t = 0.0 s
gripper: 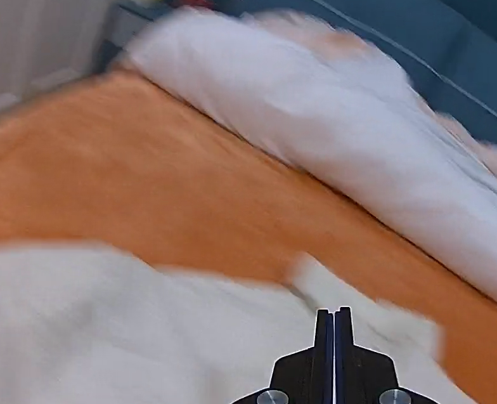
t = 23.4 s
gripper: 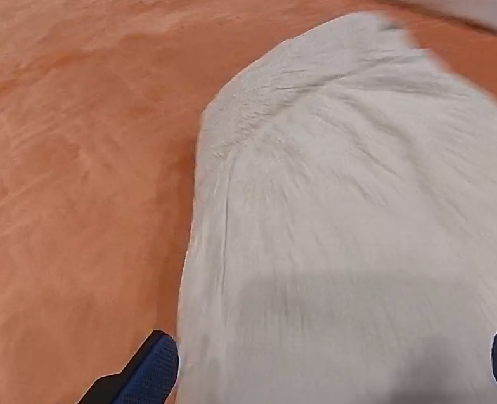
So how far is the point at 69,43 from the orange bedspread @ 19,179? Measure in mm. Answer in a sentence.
Measured point to point, the point at 69,43 and the orange bedspread @ 19,179 are 292 mm apart.
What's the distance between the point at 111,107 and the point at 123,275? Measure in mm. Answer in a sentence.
A string stretched from the point at 111,107 to the point at 123,275 would measure 205 mm.
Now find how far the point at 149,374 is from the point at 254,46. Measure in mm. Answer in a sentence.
As the crow flies, the point at 254,46 to the point at 149,374 is 470 mm.
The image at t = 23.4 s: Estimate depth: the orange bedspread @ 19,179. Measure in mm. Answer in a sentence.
The distance between the lens and the orange bedspread @ 19,179 is 311 mm.
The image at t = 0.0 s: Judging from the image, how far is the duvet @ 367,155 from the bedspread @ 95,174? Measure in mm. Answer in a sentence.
The distance separating the duvet @ 367,155 and the bedspread @ 95,174 is roughly 557 mm.
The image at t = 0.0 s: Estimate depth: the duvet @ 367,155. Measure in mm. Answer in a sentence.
By my estimate, the duvet @ 367,155 is 824 mm from the camera.
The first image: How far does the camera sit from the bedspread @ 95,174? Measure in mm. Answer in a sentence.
By my estimate, the bedspread @ 95,174 is 577 mm from the camera.
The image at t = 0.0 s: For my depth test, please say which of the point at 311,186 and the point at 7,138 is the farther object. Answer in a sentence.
Measured from the camera, the farther of the point at 311,186 and the point at 7,138 is the point at 311,186.
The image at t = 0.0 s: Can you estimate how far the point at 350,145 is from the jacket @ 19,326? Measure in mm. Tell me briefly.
Straight-line distance, the jacket @ 19,326 to the point at 350,145: 718 mm.
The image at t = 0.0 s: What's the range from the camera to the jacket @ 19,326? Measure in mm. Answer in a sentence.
The jacket @ 19,326 appears at a camera distance of 321 mm.
